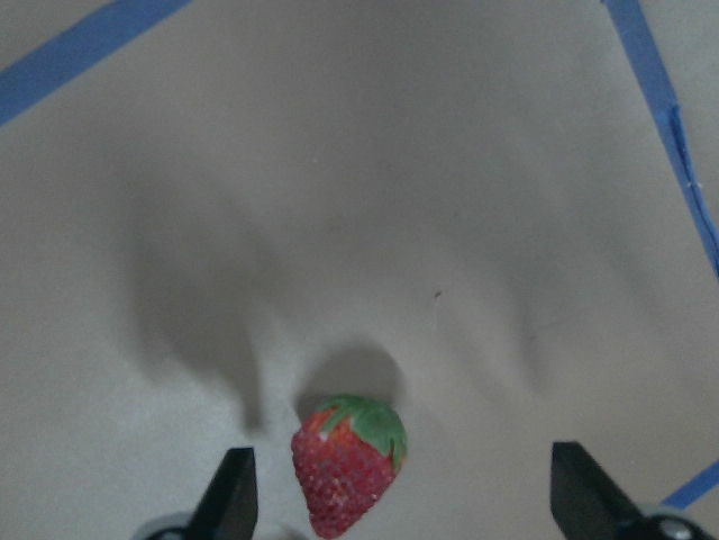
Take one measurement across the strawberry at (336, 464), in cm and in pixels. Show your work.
Real size ≈ 3.4 cm
Edges: (305, 496), (392, 409)
Size in pixels = √((392 − 305)² + (496 − 409)²) = 123 px
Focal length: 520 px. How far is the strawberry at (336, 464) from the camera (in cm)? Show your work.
Distance from the camera = focal length × real size / size in pixels = 520 × 3.4 / 123 = 14.4 cm
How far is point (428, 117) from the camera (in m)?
0.149
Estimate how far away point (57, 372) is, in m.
0.143
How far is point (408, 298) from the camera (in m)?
0.159
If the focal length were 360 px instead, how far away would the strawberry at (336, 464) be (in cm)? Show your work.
Distance from the camera = focal length × real size / size in pixels = 360 × 3.4 / 123 = 10.0 cm
